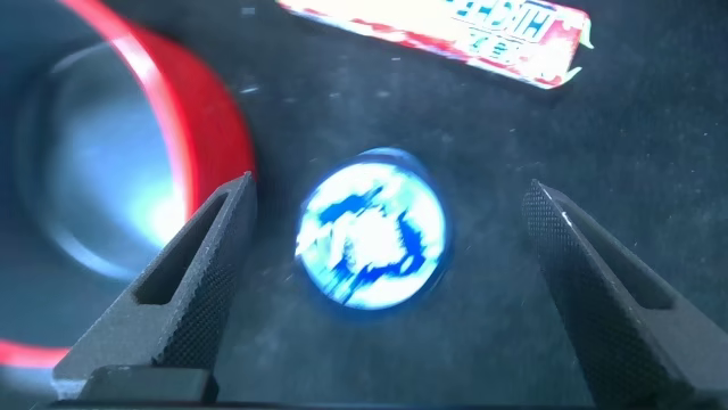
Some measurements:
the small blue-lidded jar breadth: 4.2 centimeters
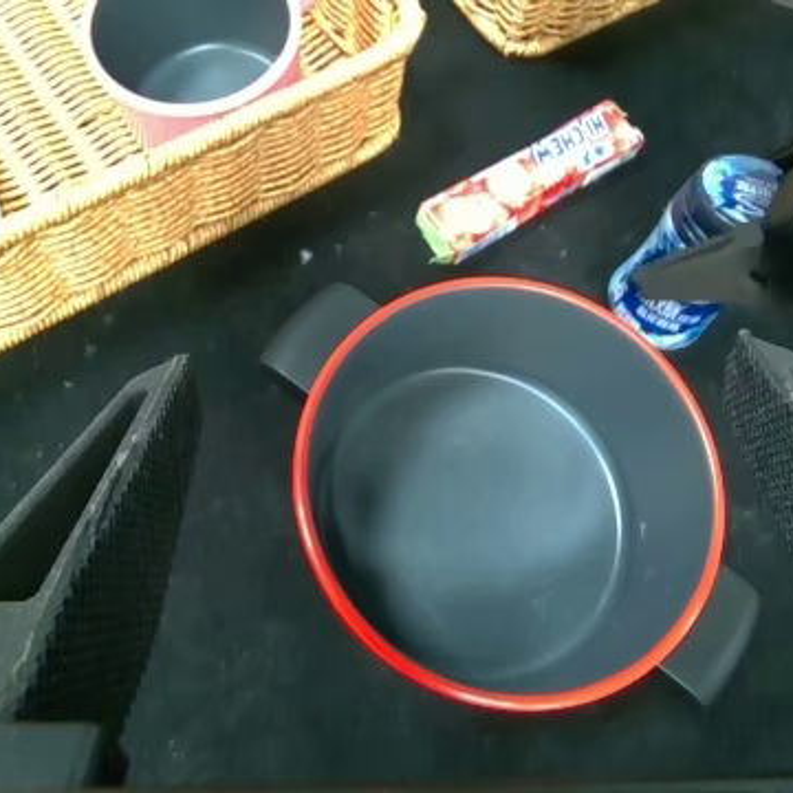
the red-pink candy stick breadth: 3.1 centimeters
